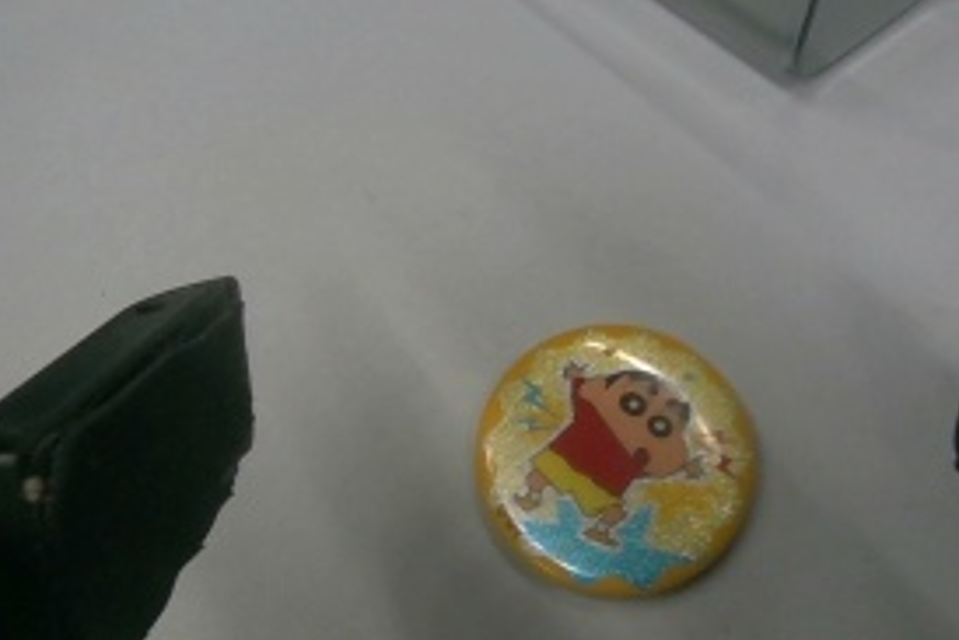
> check: width of the round yellow badge located at (614, 428) < 3 cm?
no
